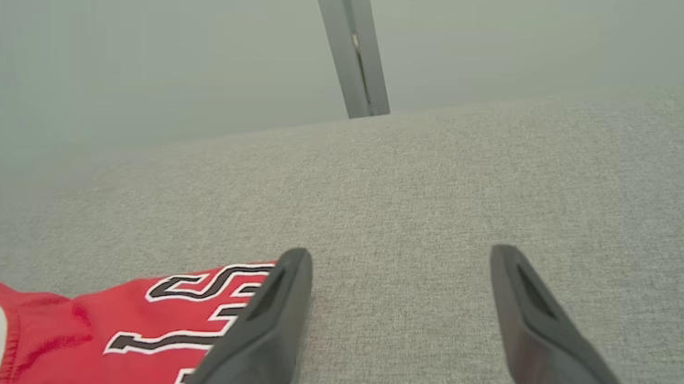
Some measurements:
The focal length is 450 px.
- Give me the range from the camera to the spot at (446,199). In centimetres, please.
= 28.7
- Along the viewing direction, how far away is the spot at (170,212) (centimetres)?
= 36.3
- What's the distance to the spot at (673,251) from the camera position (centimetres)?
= 20.8
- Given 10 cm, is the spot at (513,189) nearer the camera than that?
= no
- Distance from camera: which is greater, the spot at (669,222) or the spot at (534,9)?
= spot at (534,9)
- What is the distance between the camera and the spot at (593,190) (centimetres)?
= 26.1
